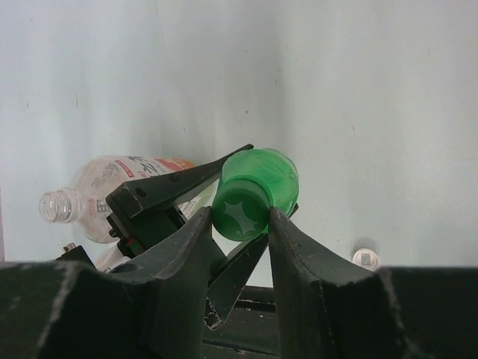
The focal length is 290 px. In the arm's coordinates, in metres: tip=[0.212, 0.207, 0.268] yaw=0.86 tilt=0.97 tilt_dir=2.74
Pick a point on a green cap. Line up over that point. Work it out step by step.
Green cap: pixel (241, 203)
Going straight down, the gripper lands at: (240, 214)
Gap right in the image ≈ 0.002 m
Gap up in the image ≈ 0.006 m
Image right, in the arm's axes = (cos(yaw), sin(yaw)) = (cos(0.86), sin(0.86)) = (0.652, 0.758)
Image up, in the arm's axes = (-sin(yaw), cos(yaw)) = (-0.758, 0.652)
Move = gap right × image right + gap up × image up = 0.002 × (0.652, 0.758) + 0.006 × (-0.758, 0.652) = (-0.003, 0.005) m
Target = tip + move = (0.212, 0.207) + (-0.003, 0.005) = (0.209, 0.212) m
Distance to move = √((-0.003)² + 0.005²) = 0.006 m
Lined up before moving (within 0.02 m)? 0.006 < 0.02, so yes
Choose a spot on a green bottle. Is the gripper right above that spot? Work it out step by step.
Green bottle: pixel (259, 179)
Going straight down, the gripper lands at: (240, 214)
Gap right in the image ≈ 0.002 m
Gap up in the image ≈ 0.018 m
Image right, in the arm's axes = (cos(yaw), sin(yaw)) = (cos(0.86), sin(0.86)) = (0.652, 0.758)
Image up, in the arm's axes = (-sin(yaw), cos(yaw)) = (-0.758, 0.652)
Move = gap right × image right + gap up × image up = 0.002 × (0.652, 0.758) + 0.018 × (-0.758, 0.652) = (-0.012, 0.013) m
Target = tip + move = (0.212, 0.207) + (-0.012, 0.013) = (0.200, 0.220) m
Distance to move = √((-0.012)² + 0.013²) = 0.018 m
Lined up (within 0.02 m)? 0.018 < 0.02, so yes
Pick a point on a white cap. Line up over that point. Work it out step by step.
White cap: pixel (366, 258)
Going straight down, the gripper lands at: (240, 214)
Gap right in the image ≈ 0.052 m
Gap up in the image ≈ -0.076 m
Image right, in the arm's axes = (cos(yaw), sin(yaw)) = (cos(0.86), sin(0.86)) = (0.652, 0.758)
Image up, in the arm's axes = (-sin(yaw), cos(yaw)) = (-0.758, 0.652)
Move = gap right × image right + gap up × image up = 0.052 × (0.652, 0.758) + (-0.076) × (-0.758, 0.652) = (0.092, -0.010) m
Target = tip + move = (0.212, 0.207) + (0.092, -0.010) = (0.304, 0.197) m
Distance to move = √(0.092² + (-0.010)²) = 0.093 m
Lined up before moving (within 0.02 m)? 0.093 ≥ 0.02, so no
